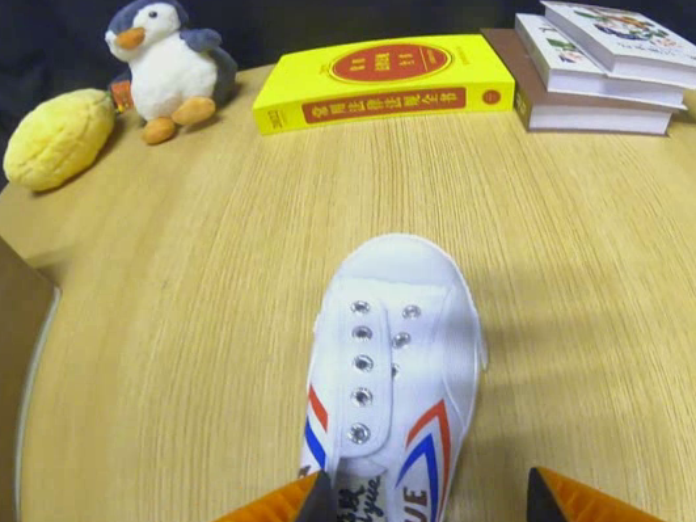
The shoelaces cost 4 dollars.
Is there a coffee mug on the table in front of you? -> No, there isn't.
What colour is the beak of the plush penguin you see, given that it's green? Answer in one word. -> Orange.
The spot at pixel <66, 197> — depth? Tell me briefly. -> Depth: 46.9 cm.
how far past the wooden tabletop at pixel <686, 342> is the spot at pixel <641, 239>, depth-wise
Tell me briefly. -> Approximately 6.0 cm.
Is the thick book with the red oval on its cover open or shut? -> Shut.
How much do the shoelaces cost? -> The shoelaces cost 4 dollars.
What distance separates the spot at pixel <268, 51> from the camera? Tell me briefly. -> 67.0 cm or so.
